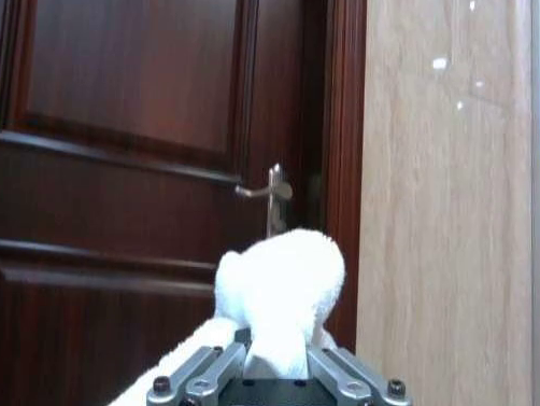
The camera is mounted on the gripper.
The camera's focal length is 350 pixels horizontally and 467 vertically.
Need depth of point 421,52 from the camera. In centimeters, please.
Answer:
roughly 76.3 cm
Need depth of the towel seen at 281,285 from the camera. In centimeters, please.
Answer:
roughly 19.5 cm
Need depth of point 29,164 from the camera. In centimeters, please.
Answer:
roughly 57.5 cm
